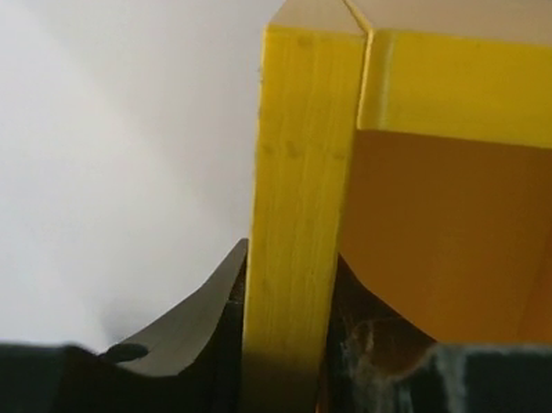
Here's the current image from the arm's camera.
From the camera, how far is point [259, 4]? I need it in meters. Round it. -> 0.36 metres
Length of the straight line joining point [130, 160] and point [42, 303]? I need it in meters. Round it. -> 0.24 metres
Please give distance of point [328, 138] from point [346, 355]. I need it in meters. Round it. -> 0.03 metres
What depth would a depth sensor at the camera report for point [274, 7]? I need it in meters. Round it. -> 0.36 metres
